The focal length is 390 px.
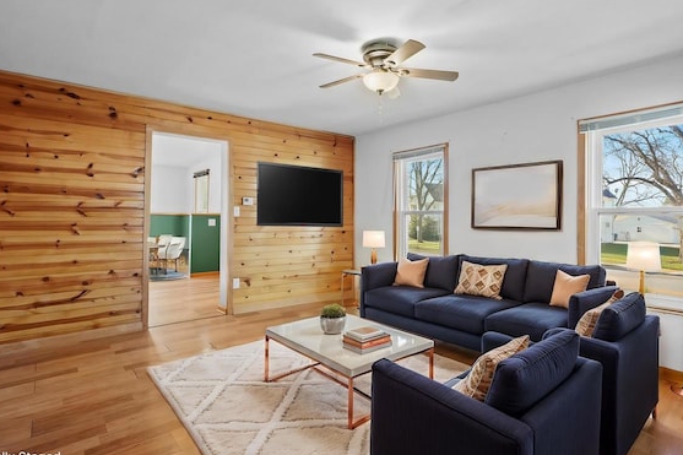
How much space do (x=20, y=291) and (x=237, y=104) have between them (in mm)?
2729

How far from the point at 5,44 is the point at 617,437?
14.9 feet

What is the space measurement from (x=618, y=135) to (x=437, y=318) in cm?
225

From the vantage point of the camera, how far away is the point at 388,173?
212 inches

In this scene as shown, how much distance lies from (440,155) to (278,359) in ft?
10.0

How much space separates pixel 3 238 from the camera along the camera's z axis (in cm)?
341

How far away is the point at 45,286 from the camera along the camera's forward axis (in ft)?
11.8

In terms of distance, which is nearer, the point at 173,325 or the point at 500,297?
the point at 500,297

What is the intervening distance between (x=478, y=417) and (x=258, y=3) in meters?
2.38

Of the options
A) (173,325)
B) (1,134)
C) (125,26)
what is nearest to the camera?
(125,26)

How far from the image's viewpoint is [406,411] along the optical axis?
1.41m

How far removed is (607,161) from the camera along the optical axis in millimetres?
3430

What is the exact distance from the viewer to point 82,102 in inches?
147

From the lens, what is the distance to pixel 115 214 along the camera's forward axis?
3.94m

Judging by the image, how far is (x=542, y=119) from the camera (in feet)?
12.4

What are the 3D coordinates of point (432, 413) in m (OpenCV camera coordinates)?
(0.31, 0.63, 1.31)

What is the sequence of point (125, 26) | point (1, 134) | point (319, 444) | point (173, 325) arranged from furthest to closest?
point (173, 325) > point (1, 134) > point (125, 26) > point (319, 444)

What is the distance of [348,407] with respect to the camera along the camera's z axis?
88.9 inches

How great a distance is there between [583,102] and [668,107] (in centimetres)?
64

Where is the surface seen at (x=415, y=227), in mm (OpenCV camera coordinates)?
(988, -3, 5190)

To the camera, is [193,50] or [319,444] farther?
[193,50]

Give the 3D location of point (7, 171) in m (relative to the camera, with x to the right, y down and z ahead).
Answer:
(-2.95, -0.50, 3.41)

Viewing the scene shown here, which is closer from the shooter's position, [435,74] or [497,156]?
[435,74]
